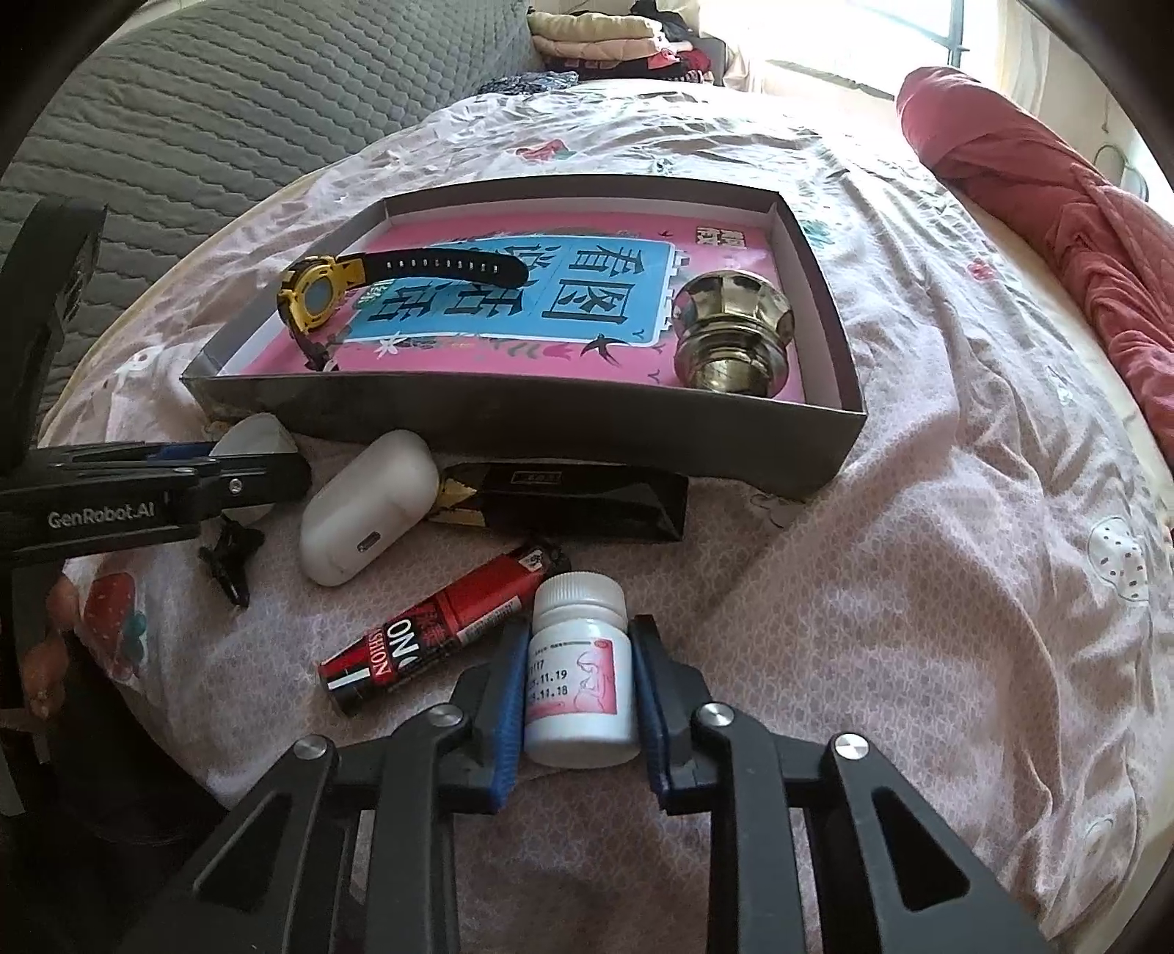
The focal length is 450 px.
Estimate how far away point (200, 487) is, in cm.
10.2
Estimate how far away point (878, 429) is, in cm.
14.3
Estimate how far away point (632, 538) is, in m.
0.130
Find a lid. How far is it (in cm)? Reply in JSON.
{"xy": [254, 441], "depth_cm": 15.4}
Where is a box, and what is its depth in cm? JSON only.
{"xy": [514, 419], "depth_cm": 13.3}
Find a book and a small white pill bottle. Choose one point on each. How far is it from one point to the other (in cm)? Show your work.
Book: at (514, 353), depth ~ 17.4 cm
Small white pill bottle: at (580, 676), depth ~ 9.3 cm
Difference across the image ~ 10.4 cm
Depth difference = 17.4 - 9.3 = 8.1 cm
Total distance = sqrt(difference across the image**2 + depth difference**2) = sqrt(10.4**2 + 8.1**2) = 13.2 cm
